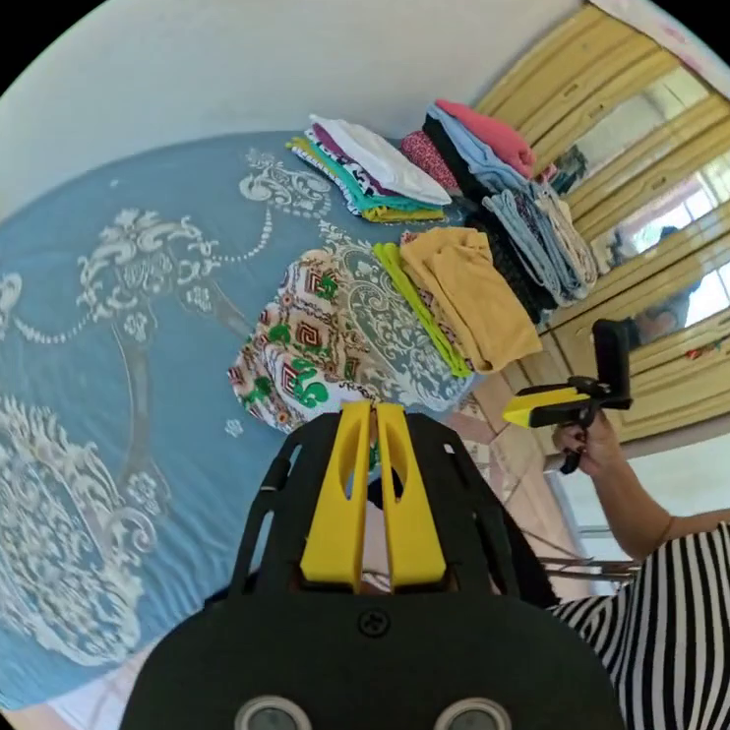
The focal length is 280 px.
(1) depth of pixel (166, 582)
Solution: ~22.1cm
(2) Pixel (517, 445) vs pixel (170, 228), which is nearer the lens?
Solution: pixel (170, 228)
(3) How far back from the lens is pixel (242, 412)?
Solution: ~36.5cm
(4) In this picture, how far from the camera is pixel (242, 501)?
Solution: ~31.4cm
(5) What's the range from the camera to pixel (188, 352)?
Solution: ~36.7cm
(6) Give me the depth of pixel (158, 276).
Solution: ~39.2cm
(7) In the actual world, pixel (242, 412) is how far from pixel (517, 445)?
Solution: ~155.2cm
